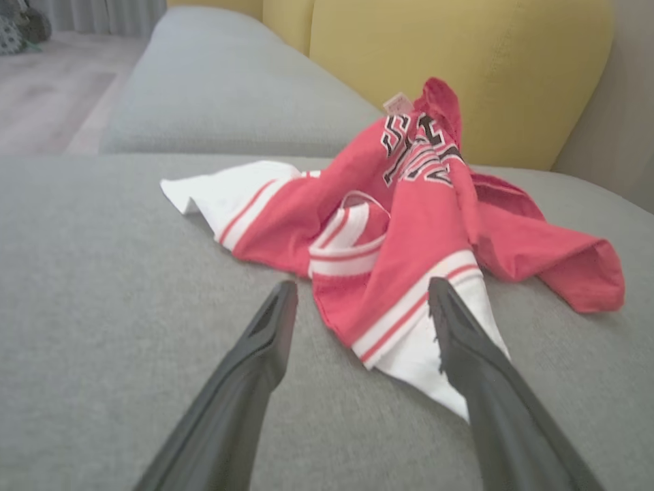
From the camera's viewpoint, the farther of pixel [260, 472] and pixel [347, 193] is pixel [347, 193].
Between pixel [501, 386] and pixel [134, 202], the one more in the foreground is pixel [501, 386].
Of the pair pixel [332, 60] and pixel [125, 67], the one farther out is pixel [125, 67].
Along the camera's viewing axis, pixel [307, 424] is 158 millimetres out.
